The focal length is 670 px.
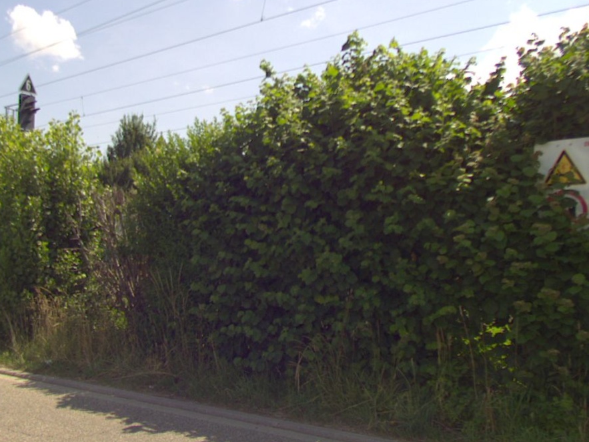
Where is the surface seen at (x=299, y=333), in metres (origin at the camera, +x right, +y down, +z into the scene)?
(0.03, 1.13, 6.96)

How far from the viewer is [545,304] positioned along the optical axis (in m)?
5.89

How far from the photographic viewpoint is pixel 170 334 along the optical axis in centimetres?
791

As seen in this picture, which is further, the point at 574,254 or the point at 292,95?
the point at 292,95

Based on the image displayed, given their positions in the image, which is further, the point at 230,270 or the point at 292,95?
the point at 292,95

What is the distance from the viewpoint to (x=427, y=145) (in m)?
6.45

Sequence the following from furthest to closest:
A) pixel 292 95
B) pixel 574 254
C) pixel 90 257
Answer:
pixel 90 257, pixel 292 95, pixel 574 254

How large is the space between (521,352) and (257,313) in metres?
2.58

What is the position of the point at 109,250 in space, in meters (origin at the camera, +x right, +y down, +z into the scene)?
(-2.60, 0.40, 9.09)

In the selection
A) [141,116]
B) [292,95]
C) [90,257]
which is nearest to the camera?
[292,95]

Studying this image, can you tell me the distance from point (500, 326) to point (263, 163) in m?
2.88

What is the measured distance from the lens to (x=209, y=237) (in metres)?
7.06

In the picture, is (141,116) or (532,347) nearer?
(532,347)

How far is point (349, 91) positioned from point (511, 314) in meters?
2.59

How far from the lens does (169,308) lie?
25.7 feet

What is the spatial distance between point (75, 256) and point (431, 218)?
563 cm

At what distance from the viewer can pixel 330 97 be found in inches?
282

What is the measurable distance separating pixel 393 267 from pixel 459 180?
3.17 feet

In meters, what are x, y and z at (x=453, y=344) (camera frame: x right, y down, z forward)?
(1.41, 1.09, 6.34)

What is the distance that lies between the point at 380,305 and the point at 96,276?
4.95 meters

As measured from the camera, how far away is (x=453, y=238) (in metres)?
6.39

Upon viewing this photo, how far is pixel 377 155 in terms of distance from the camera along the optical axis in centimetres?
668

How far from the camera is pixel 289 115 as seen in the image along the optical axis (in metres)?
6.67
